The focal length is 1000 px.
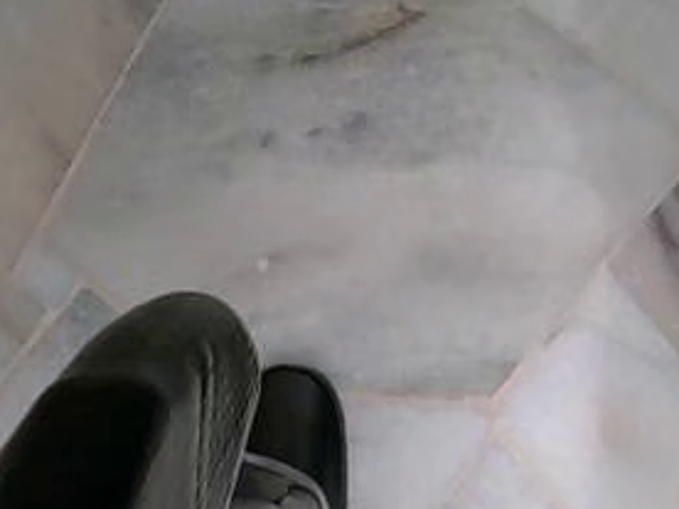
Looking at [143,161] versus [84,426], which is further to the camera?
[143,161]

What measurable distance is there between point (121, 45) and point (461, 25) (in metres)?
0.217

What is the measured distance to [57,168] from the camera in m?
0.642

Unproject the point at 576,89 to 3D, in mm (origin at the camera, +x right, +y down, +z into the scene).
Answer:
(152, -105, 636)

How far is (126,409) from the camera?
0.071 meters

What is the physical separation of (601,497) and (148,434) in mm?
600

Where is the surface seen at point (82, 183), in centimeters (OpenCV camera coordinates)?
(-16.3, -4.5, 64.1)

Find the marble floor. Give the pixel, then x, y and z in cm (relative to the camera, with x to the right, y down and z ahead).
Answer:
(392, 87), at (3.4, -10.6, 63.9)

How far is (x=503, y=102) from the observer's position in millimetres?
637

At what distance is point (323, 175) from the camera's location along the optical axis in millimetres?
637

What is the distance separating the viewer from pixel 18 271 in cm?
63.9

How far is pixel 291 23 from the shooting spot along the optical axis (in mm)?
642

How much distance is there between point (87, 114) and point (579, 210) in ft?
1.049

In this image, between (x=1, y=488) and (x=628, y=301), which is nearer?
(x=1, y=488)

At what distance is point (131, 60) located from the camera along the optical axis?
0.644 m

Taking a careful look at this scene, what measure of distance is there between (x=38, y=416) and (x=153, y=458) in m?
0.011

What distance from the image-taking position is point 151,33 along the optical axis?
25.36 inches
